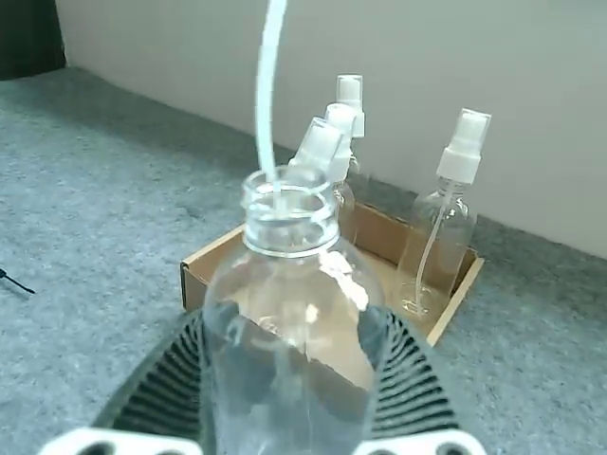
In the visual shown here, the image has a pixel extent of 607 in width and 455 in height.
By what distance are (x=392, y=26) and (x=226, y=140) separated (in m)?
0.232

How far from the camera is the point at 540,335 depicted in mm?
313

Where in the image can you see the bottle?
(290, 322)

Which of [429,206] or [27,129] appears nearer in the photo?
[429,206]

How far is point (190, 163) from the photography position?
0.464 m

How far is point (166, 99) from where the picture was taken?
0.594 m

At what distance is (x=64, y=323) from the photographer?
27.3cm

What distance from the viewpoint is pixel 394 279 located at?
343mm

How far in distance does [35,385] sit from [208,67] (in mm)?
415

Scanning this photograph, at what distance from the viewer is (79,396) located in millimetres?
234

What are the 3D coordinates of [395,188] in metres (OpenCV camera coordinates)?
(0.090, -0.044, 0.473)

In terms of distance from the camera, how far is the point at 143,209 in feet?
1.267

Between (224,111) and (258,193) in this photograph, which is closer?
(258,193)

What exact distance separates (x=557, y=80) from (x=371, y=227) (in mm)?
200

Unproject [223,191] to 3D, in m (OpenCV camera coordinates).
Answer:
(-0.090, -0.036, 0.425)

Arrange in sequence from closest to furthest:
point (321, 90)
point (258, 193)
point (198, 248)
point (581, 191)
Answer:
1. point (258, 193)
2. point (198, 248)
3. point (581, 191)
4. point (321, 90)

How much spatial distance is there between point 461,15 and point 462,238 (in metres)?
0.219

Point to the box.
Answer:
(212, 265)

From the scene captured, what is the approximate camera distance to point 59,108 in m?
0.541
